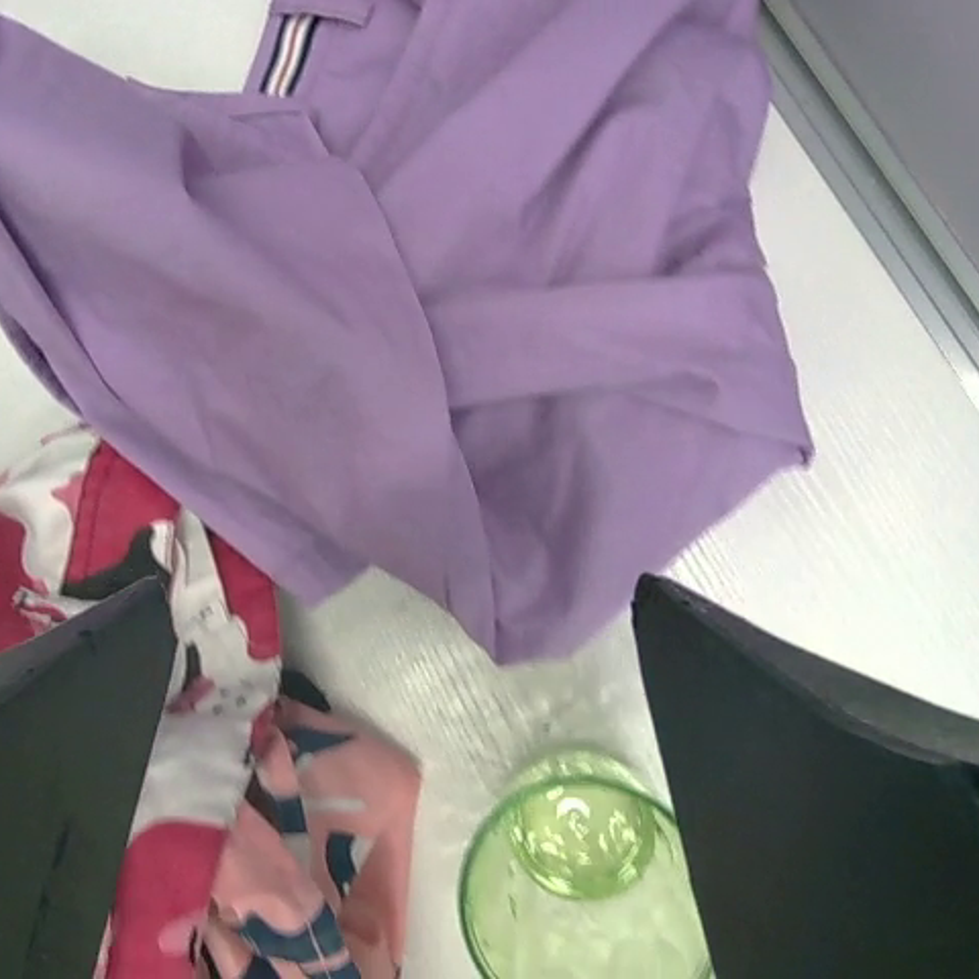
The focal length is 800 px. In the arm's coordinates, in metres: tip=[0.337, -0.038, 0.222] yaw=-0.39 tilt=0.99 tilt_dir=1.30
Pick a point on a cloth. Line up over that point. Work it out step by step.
Cloth: pixel (368, 266)
Spot straight below the gripper: (487, 586)
Gap right in the image ≈ -0.041 m
Gap up in the image ≈ 0.120 m
Image right, in the arm's axes = (cos(yaw), sin(yaw)) = (cos(-0.39), sin(-0.39)) = (0.925, -0.380)
Image up, in the arm's axes = (-sin(yaw), cos(yaw)) = (0.380, 0.925)
Move = gap right * image right + gap up * image up = -0.041 * (0.925, -0.380) + 0.120 * (0.380, 0.925) = (0.008, 0.127) m
Goal = tip + move = (0.337, -0.038) + (0.008, 0.127) = (0.345, 0.089) m
Distance to move = sqrt(0.008^2 + 0.127^2) = 0.127 m
Lined up already (within 0.02 m)? 0.127 >= 0.02, so no
